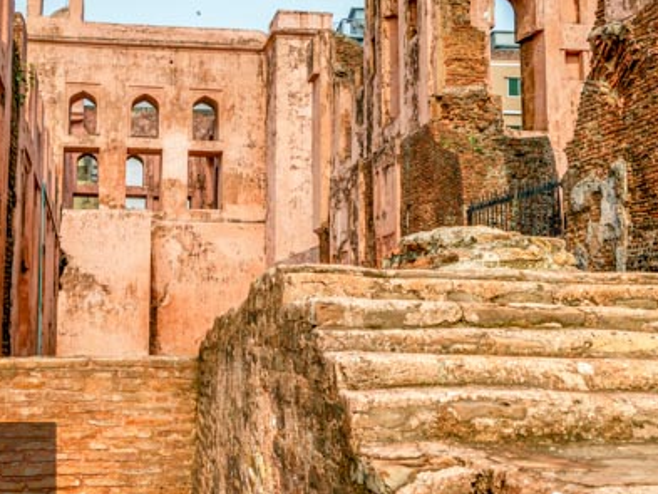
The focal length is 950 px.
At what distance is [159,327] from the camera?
2066 centimetres

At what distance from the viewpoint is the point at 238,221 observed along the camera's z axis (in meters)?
22.5

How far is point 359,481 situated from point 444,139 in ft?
41.1

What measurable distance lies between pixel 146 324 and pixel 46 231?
3.88m

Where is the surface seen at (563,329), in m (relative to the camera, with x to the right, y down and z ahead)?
(0.98, 0.34, 4.05)

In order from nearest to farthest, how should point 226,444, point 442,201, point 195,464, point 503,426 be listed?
point 503,426, point 226,444, point 195,464, point 442,201

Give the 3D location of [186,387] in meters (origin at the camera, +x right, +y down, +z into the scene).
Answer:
(-0.98, 0.96, 6.51)

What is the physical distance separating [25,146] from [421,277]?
985cm

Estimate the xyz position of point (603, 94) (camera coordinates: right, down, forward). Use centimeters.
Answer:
(265, -148, 926)

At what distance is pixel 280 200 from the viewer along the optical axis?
22069 mm

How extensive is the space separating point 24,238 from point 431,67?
22.9ft

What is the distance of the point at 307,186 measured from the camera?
2222 cm

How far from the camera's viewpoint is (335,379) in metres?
3.23

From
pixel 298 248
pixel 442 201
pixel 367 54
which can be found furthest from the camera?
pixel 298 248

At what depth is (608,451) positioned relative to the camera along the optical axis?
2999mm

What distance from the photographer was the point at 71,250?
1912cm

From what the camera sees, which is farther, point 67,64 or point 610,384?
point 67,64

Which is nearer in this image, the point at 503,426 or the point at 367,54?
the point at 503,426

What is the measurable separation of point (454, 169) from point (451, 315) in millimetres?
10983

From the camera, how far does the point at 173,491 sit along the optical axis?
6.38 meters

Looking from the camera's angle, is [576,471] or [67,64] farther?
[67,64]

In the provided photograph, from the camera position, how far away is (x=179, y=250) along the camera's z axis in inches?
848

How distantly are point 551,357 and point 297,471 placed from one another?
3.53 ft
